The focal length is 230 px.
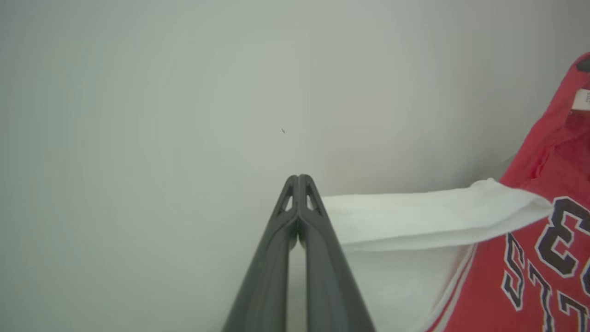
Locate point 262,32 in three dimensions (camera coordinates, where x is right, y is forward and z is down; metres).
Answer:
(-0.049, 0.364, -0.207)

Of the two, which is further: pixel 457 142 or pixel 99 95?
pixel 457 142

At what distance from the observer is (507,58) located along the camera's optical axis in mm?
547

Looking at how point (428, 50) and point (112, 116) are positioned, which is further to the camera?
point (428, 50)

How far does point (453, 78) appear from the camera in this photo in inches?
19.76

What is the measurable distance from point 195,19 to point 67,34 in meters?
0.17

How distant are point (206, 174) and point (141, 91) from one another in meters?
0.15

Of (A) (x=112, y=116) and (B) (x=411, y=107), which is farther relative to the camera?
(B) (x=411, y=107)

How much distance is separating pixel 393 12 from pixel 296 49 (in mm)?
221

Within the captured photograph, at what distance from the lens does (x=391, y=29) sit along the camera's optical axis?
0.43m

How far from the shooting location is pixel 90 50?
30.2cm

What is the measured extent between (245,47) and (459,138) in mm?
538

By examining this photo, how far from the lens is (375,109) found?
45.1 centimetres

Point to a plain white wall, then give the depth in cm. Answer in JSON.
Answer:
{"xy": [184, 91], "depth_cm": 34.3}

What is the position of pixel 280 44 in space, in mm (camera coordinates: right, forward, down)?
(-21, 375, -194)

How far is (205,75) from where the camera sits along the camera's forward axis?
0.35m

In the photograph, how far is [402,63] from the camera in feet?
1.48

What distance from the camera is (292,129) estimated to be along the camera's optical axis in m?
0.40
